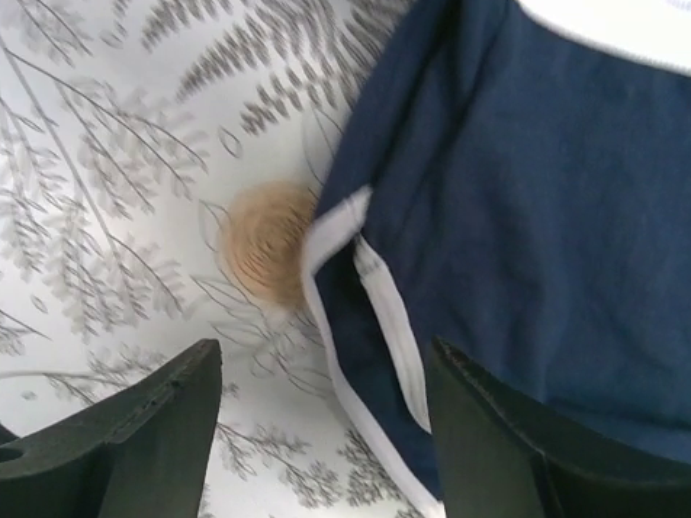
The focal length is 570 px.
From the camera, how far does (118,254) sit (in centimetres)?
18.4

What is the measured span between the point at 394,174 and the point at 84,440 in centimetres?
11.2

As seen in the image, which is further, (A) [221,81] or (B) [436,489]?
(B) [436,489]

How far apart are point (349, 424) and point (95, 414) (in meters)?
0.12

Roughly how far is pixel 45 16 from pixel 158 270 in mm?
83

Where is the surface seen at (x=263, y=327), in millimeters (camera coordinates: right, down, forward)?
(-28, 23, 190)

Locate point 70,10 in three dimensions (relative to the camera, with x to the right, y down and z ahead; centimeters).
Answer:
(-8.2, -7.4, 17.0)

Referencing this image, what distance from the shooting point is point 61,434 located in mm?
83

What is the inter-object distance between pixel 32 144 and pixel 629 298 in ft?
0.63

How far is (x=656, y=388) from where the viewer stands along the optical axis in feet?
0.60

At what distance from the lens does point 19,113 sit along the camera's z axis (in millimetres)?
175

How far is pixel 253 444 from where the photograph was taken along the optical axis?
19.8 cm

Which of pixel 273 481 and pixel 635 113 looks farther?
pixel 273 481

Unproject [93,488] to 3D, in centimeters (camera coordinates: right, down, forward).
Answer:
(-3.1, 2.9, 6.8)

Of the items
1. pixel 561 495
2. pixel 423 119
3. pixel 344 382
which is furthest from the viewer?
pixel 344 382

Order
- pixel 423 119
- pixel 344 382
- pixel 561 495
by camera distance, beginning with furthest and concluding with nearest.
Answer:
pixel 344 382 → pixel 423 119 → pixel 561 495

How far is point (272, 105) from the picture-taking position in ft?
0.58

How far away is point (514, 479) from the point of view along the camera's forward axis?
0.261 feet

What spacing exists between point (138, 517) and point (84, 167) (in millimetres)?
127

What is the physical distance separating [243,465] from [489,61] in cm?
15.3

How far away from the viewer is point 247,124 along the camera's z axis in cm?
17.7

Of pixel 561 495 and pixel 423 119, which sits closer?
pixel 561 495

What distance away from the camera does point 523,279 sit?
17.8 centimetres
